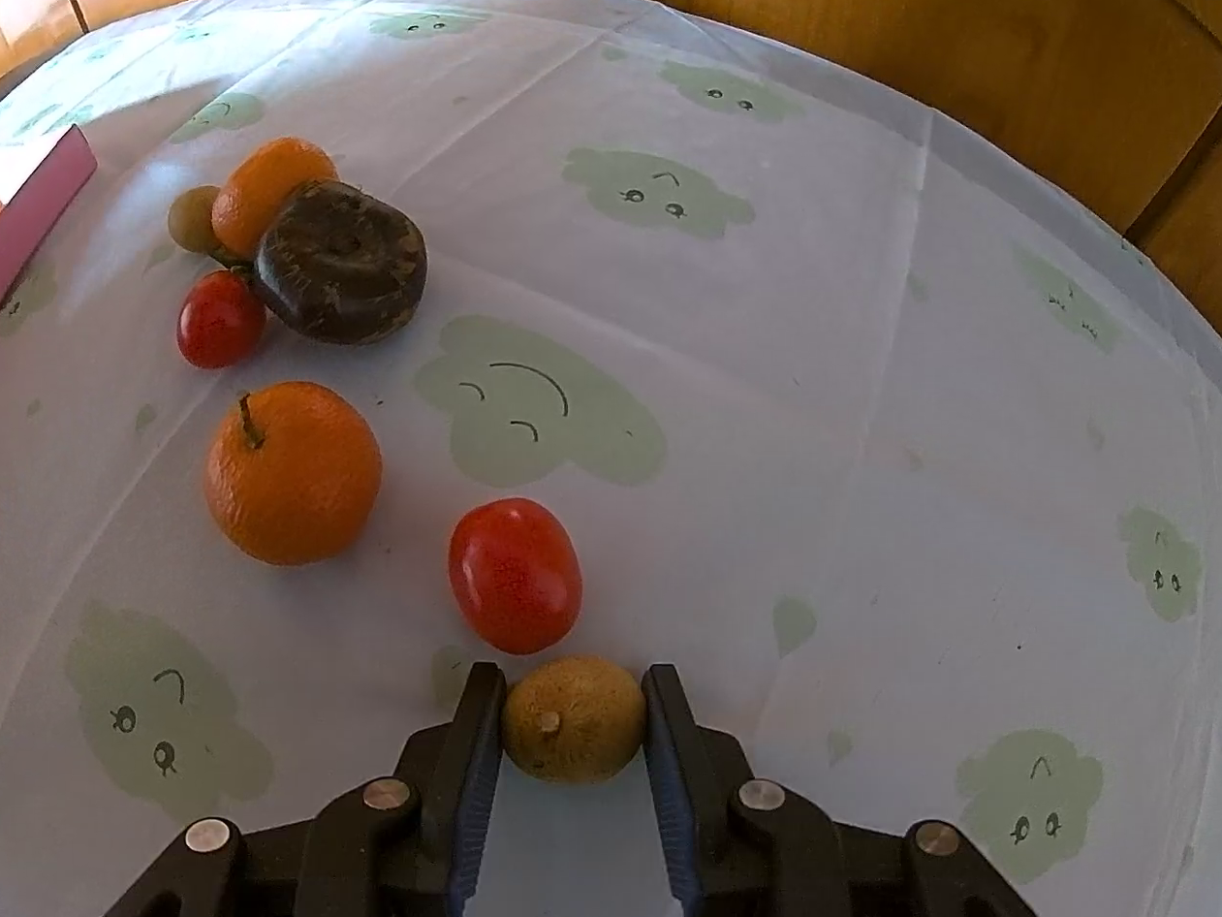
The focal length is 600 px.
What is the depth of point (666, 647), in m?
0.127
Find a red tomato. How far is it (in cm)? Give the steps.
Location: (517, 583)
Opposite edges: (488, 504), (542, 648)
Span in pixels = sqrt((542 - 488)^2 + (648 - 504)^2) = 154 px
Actual span ≈ 3.0 cm
Distance = focal length * actual span / span in pixels = 600 * 3.0 / 154 = 11.7 cm
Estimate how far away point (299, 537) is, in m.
0.109
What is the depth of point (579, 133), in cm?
19.0
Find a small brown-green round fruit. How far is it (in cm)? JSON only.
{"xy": [576, 718], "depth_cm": 10.5}
